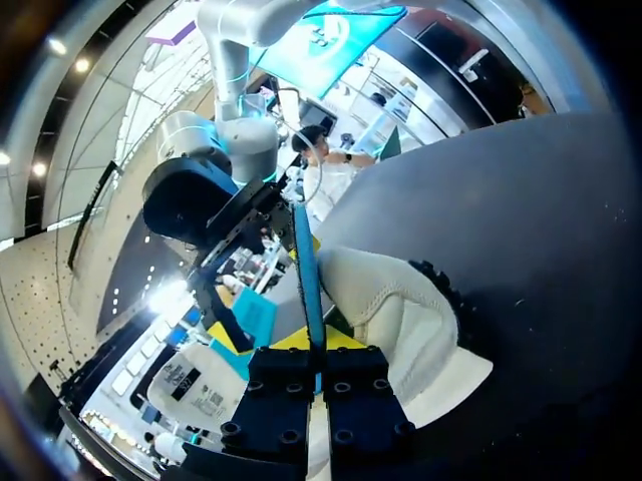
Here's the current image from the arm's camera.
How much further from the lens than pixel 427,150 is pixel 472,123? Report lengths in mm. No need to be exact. 867 millimetres
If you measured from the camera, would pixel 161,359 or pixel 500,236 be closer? Pixel 500,236
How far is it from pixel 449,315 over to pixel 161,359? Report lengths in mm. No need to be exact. 6300 millimetres
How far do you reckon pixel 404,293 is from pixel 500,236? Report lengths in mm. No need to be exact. 124 millimetres
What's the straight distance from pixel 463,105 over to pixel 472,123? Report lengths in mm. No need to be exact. 181 millimetres
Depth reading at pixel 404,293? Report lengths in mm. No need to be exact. 93 millimetres
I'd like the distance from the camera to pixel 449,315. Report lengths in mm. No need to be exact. 91 millimetres
